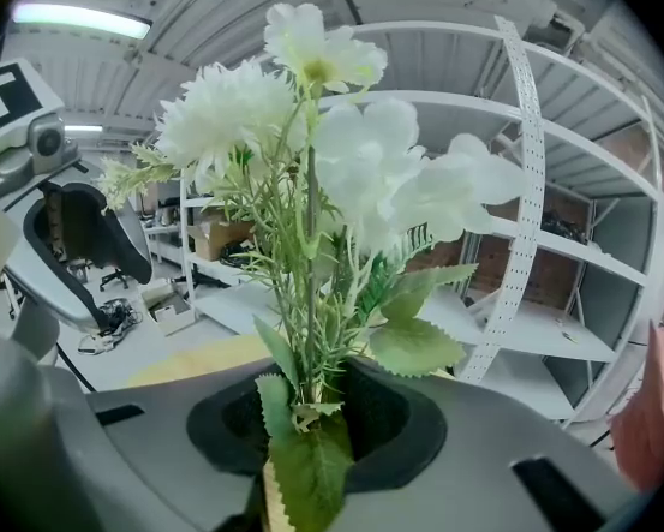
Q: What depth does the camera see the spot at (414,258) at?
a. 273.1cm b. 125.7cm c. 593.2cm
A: b. 125.7cm
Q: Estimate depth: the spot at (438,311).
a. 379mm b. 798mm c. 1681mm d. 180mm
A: b. 798mm
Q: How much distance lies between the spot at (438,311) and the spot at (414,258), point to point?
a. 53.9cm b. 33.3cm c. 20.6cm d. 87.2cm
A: a. 53.9cm
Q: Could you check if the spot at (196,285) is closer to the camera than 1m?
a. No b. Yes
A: a. No
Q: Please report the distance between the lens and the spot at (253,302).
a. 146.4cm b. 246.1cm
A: a. 146.4cm
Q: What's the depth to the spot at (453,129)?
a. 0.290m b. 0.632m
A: b. 0.632m
